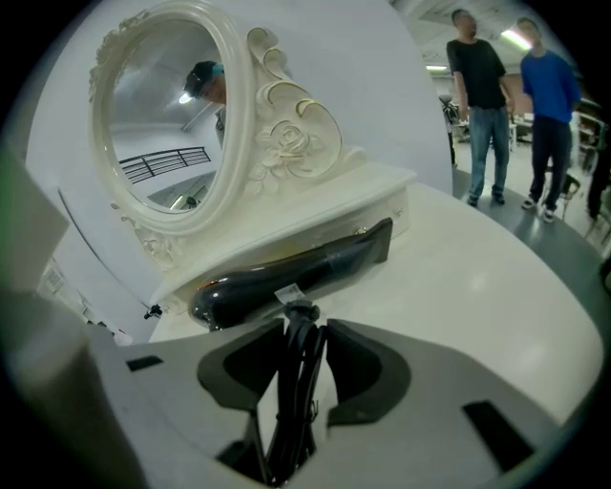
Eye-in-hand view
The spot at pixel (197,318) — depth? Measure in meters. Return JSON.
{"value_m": 0.173}
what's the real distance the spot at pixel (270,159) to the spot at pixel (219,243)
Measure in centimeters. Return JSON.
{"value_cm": 22.5}
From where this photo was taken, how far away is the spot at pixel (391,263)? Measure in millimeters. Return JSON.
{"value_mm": 172}
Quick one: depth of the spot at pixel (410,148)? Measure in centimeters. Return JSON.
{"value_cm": 24.8}
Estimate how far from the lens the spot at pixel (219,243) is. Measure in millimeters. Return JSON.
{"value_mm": 317}
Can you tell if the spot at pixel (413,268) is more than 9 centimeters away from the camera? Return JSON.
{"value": true}
